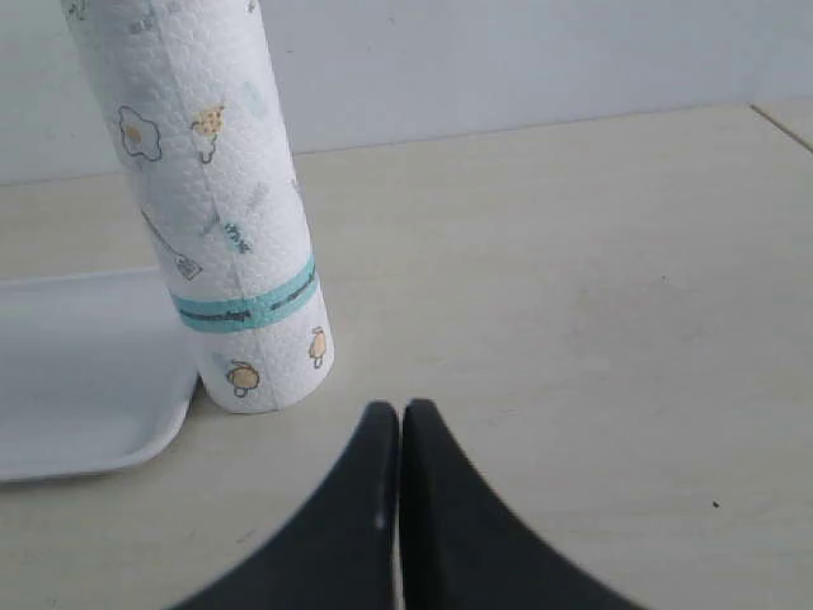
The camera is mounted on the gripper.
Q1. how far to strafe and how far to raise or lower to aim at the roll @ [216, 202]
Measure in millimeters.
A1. 86 to the left; 2 up

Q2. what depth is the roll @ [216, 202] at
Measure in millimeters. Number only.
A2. 298

